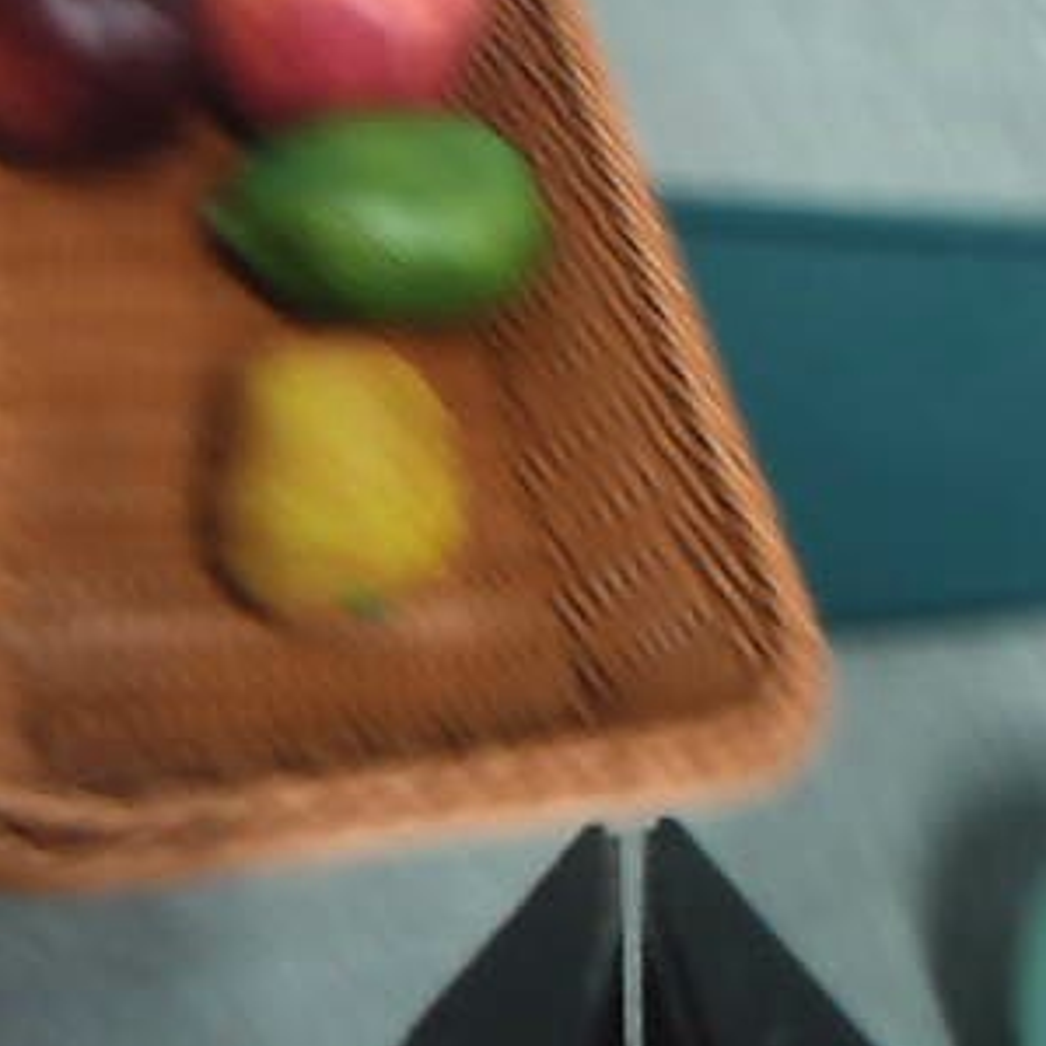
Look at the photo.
Suppose the dark purple fruit located at (68, 29) got nudged directly away from the green fruit located at (365, 215). Would it move to the left or right in the image?
Answer:
left
Picture this frame reflected across its vertical center line. On which side of the dark purple fruit located at (68, 29), right or left, does the green fruit located at (365, 215) land?
Answer:
left
